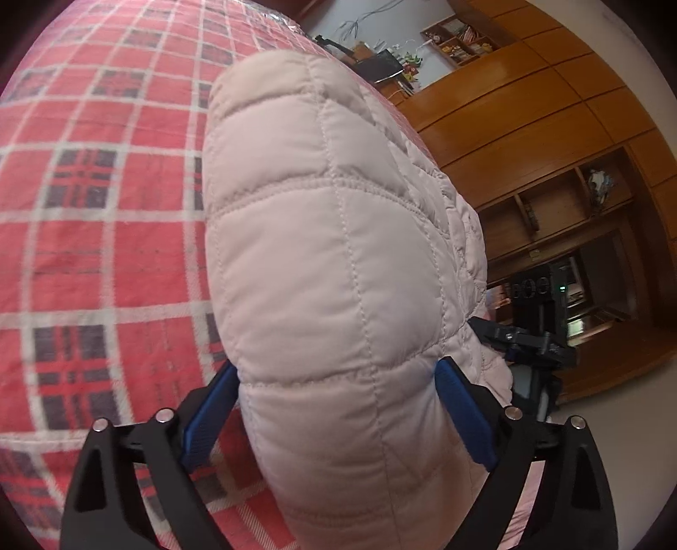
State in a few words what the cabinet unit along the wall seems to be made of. Brown wood
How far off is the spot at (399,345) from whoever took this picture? 9.5 centimetres.
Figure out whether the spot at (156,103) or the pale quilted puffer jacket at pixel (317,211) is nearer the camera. The pale quilted puffer jacket at pixel (317,211).
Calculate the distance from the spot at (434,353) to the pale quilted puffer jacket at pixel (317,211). 8.2 centimetres.
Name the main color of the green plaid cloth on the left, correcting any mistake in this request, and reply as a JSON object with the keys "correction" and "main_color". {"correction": "The plaid cloth is not green.", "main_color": "red"}
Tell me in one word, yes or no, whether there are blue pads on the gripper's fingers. Yes
